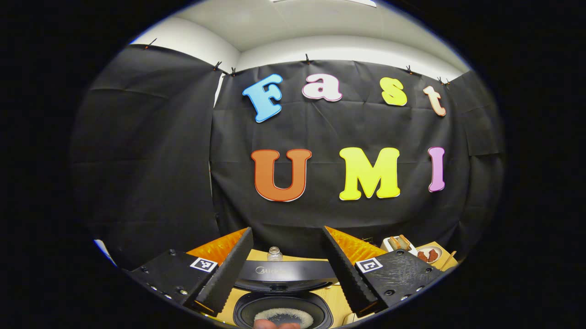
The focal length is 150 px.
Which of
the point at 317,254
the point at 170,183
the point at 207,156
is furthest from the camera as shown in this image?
the point at 207,156

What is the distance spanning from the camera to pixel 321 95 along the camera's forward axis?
0.724m

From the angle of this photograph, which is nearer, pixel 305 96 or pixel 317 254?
pixel 317 254

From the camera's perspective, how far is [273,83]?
77.6 cm

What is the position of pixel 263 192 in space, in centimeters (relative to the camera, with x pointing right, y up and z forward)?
(-14.8, -15.8, 74.6)

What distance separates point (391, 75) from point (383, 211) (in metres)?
0.982

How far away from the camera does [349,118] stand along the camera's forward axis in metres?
0.696

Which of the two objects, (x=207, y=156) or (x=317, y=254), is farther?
(x=207, y=156)

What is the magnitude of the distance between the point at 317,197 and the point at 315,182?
0.085 meters

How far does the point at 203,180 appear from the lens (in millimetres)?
705

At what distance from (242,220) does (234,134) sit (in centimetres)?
56.2

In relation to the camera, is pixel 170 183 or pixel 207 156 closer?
pixel 170 183

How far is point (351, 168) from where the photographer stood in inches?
26.85

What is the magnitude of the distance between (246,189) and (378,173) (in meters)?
0.707

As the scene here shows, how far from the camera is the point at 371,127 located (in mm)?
665

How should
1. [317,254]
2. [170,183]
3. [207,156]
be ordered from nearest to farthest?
[170,183] → [317,254] → [207,156]

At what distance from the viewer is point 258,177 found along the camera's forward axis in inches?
29.77

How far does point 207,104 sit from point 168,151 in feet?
1.302

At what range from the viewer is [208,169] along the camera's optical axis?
0.737 meters

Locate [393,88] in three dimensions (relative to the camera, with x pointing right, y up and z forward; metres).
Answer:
(0.638, 0.552, 0.620)

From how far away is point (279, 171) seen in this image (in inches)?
29.39

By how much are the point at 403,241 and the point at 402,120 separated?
0.704 metres

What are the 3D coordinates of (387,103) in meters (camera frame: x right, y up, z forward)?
(0.551, 0.410, 0.631)
